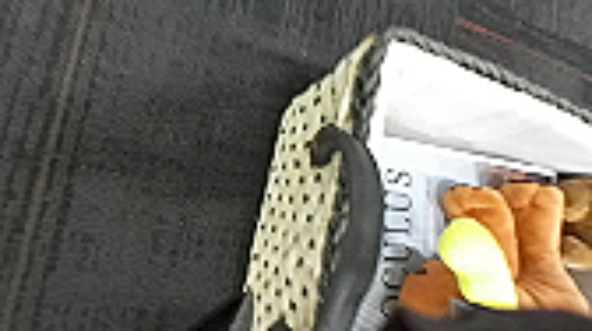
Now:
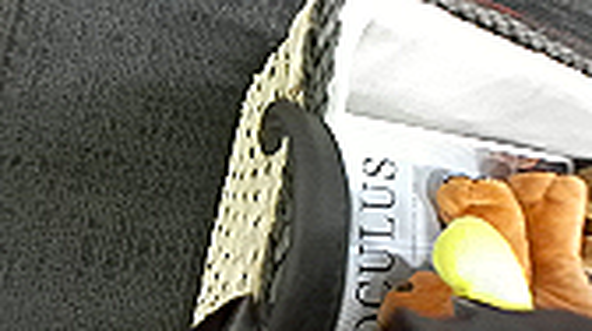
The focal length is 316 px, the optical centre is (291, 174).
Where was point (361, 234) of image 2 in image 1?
[385, 231]
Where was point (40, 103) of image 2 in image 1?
[118, 119]
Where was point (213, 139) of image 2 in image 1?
[255, 152]
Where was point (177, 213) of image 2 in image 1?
[227, 212]
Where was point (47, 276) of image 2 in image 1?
[125, 262]
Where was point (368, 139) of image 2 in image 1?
[389, 154]
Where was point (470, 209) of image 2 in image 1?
[471, 212]
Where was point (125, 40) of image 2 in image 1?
[184, 65]
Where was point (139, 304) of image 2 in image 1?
[196, 288]
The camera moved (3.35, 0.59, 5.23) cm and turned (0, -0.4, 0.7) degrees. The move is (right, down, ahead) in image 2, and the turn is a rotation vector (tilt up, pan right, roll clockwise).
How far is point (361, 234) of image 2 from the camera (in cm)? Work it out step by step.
In image 1: (385, 231)
Lens distortion: small
Without the rotation = (385, 231) rotated by (0, 0.4, -0.7) degrees = (388, 230)
Parallax in x = 388 - 361 = 27 px
Pixels from centre = 388 - 291 = 97 px
Depth = (focal length * move right - pixels from centre * move ahead) / parallax = (316 * 3.35 - 97 * 5.23) / 27 = (1058.6 - 507.31) / 27 = 551.29 / 27 = 20.4 cm
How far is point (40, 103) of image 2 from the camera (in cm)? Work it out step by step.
In image 1: (118, 119)
Lens distortion: small
Without the rotation = (118, 119) rotated by (0, 0.4, -0.7) degrees = (120, 121)
Parallax in x = 120 - 40 = 80 px
Pixels from centre = 120 - 291 = -171 px
Depth = (focal length * move right - pixels from centre * move ahead) / parallax = (316 * 3.35 - (-171) * 5.23) / 80 = (1058.6 - (-894.33)) / 80 = 1952.93 / 80 = 24.4 cm
